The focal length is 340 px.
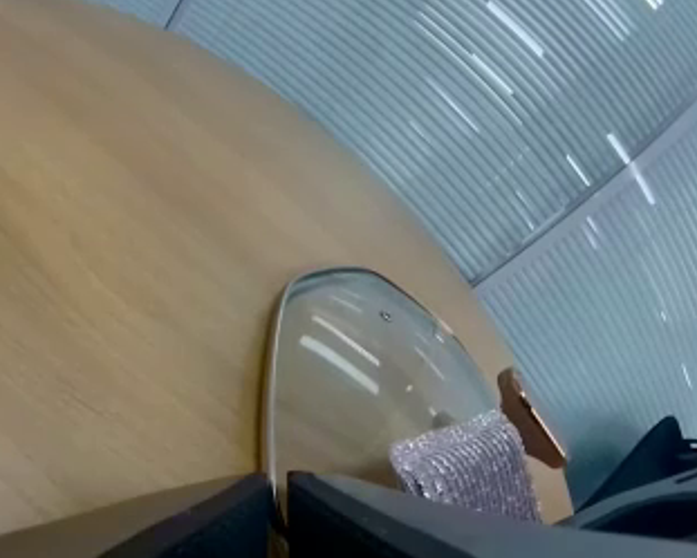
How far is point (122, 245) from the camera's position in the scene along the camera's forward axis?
0.127 meters

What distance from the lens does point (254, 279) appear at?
0.601 ft

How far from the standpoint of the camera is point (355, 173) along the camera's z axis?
23.61 inches

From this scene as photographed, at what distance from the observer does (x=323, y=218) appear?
0.330 meters

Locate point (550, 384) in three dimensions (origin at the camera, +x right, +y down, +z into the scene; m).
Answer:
(0.527, 0.254, 0.820)

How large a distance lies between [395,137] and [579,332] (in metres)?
0.617

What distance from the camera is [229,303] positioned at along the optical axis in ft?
0.509

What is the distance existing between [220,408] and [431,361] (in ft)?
0.658

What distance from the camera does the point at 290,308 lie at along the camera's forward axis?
0.609 feet

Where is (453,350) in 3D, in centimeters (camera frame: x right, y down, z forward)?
(10.4, 6.8, 33.0)

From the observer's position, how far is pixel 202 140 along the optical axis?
0.255m

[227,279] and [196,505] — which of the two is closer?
[196,505]

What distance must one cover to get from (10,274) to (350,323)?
0.605 feet

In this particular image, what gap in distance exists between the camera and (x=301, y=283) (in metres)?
0.208

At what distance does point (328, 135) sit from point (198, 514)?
71.4 cm

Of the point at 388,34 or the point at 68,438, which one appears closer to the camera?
the point at 68,438

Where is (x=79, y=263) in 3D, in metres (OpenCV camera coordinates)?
(-0.103, -0.009, 0.105)

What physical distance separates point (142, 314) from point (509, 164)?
0.769m

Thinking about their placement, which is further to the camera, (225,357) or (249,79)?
(249,79)

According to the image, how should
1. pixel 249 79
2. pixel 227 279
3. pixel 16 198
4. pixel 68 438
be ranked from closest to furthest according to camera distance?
pixel 68 438 < pixel 16 198 < pixel 227 279 < pixel 249 79

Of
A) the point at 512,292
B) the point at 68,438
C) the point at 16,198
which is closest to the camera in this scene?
the point at 68,438

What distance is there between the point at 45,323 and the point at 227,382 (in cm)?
7.2

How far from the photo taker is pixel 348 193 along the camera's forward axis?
1.523 feet
